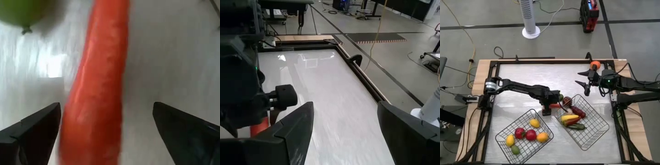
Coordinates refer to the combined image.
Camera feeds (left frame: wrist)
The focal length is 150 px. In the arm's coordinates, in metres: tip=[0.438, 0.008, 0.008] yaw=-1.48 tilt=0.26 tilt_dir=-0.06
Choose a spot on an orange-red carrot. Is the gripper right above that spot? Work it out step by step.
Orange-red carrot: at (98, 78)
Going straight down, the gripper lands at: (106, 109)
Offset right in the image ≈ -0.007 m
Offset up in the image ≈ 0.024 m
Image right, in the arm's axes = (cos(yaw), sin(yaw)) = (cos(-1.48), sin(-1.48)) = (0.091, -0.996)
Image up, in the arm's axes = (-sin(yaw), cos(yaw)) = (0.996, 0.091)
Move = offset right * image right + offset up * image up = -0.007 * (0.091, -0.996) + 0.024 * (0.996, 0.091) = (0.023, 0.009) m
Target = tip + move = (0.438, 0.008) + (0.023, 0.009) = (0.461, 0.017) m
Length of the move = sqrt(0.023^2 + 0.009^2) = 0.025 m
Lined up (within 0.02 m)? 0.025 >= 0.02, so no
